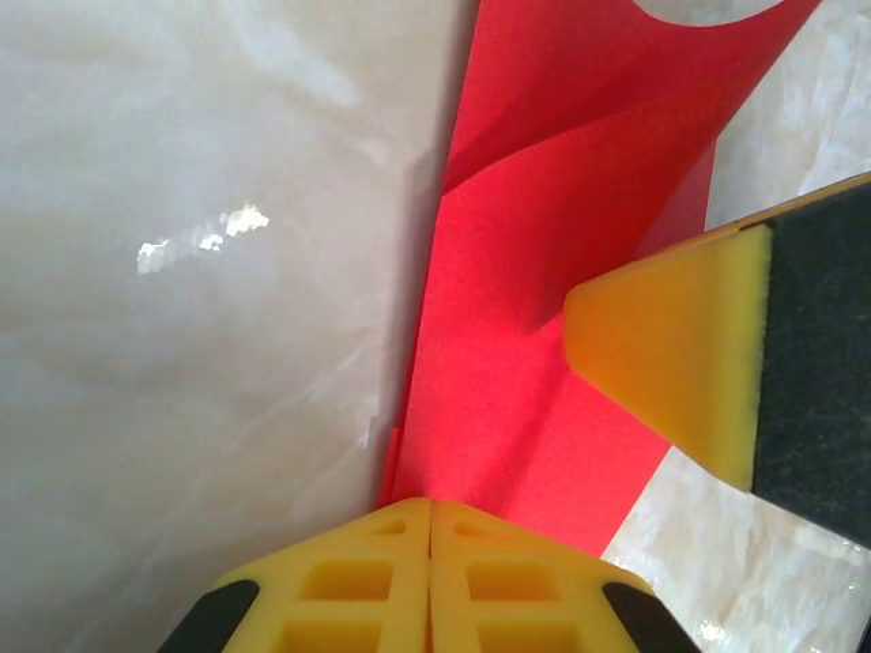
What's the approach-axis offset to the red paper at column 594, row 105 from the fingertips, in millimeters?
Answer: 49 millimeters
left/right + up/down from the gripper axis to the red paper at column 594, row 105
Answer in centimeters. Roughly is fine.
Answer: Right by 3 centimeters / up by 7 centimeters
